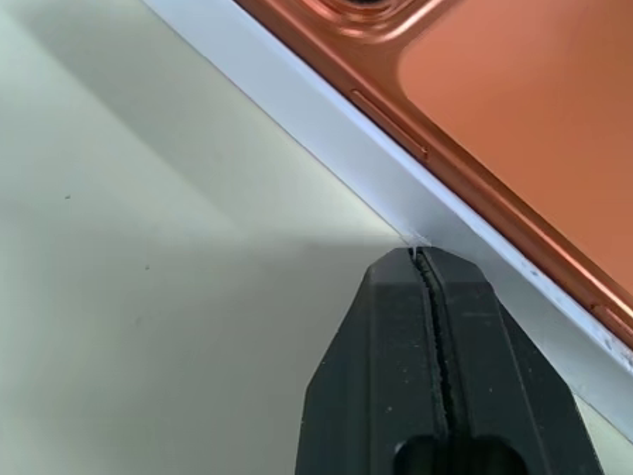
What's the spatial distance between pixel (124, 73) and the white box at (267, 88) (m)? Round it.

0.03 m

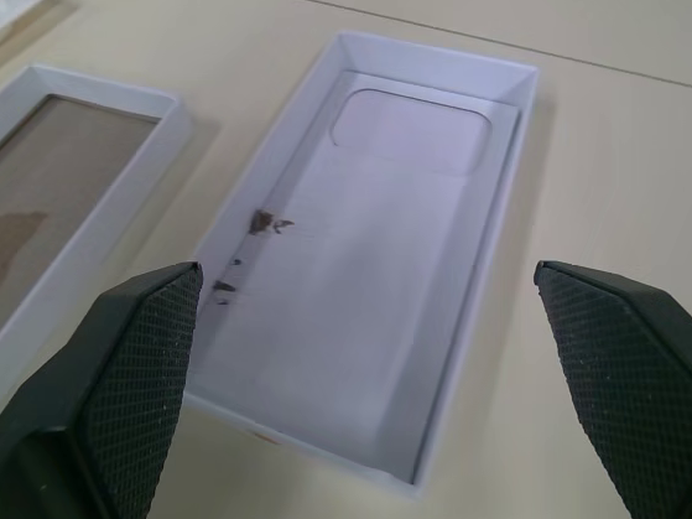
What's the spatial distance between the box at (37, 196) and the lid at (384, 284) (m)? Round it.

0.19 m

